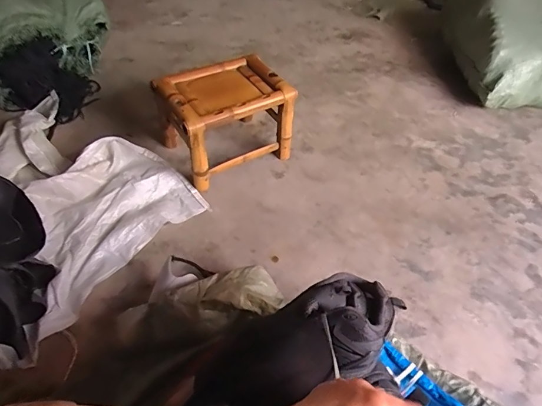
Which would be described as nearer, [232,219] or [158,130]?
[232,219]

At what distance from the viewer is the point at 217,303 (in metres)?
0.815

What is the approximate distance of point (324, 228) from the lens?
1132 millimetres

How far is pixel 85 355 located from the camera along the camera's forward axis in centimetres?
80.5

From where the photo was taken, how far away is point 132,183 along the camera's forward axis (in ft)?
3.760

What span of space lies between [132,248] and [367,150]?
0.867m

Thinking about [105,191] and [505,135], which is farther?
[505,135]

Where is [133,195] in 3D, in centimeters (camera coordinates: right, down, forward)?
(-40.6, -2.2, 111.0)

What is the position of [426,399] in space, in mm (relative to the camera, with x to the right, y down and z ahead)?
(270, 340, 651)

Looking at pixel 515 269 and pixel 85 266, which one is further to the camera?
pixel 515 269

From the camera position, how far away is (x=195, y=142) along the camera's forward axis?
1065mm

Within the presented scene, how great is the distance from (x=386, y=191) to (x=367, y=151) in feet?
0.628

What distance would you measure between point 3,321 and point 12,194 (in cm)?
28.2

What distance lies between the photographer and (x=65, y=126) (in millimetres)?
1423

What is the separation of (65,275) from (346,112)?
3.842 feet

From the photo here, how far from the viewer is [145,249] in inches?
40.49

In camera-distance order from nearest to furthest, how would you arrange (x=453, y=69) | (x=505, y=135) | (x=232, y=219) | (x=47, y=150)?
(x=232, y=219)
(x=47, y=150)
(x=505, y=135)
(x=453, y=69)

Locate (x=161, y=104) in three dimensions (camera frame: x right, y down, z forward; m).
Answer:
(-0.359, -0.324, 1.235)

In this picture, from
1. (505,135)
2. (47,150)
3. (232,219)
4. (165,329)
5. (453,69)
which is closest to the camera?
(165,329)

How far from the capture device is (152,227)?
1.048 m

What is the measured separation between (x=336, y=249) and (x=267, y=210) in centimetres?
23.9

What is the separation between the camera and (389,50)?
6.672 ft

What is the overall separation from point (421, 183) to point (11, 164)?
1.374 metres
